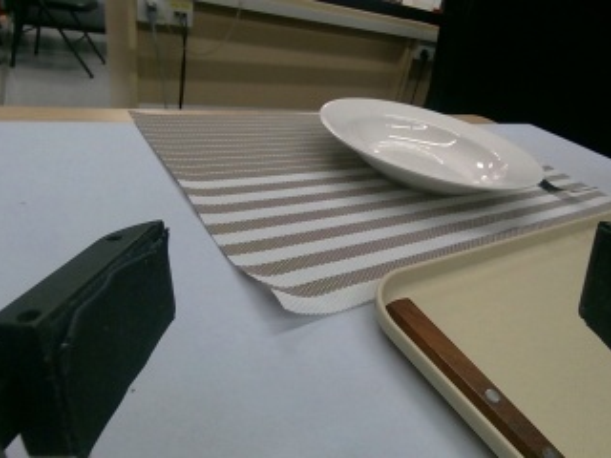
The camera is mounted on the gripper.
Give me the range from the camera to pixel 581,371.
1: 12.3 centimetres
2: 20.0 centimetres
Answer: 2: 20.0 centimetres
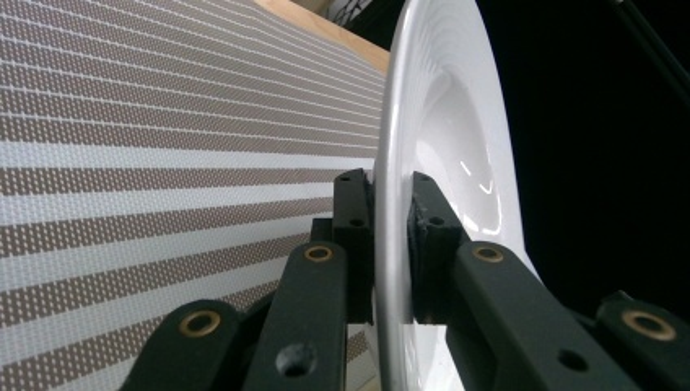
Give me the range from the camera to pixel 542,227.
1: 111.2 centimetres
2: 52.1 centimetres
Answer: 1: 111.2 centimetres
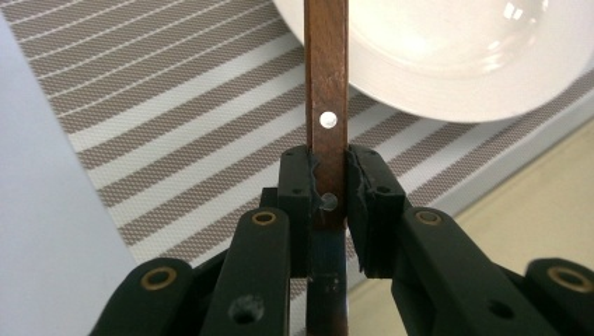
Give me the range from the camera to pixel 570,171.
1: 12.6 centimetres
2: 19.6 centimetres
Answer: 2: 19.6 centimetres
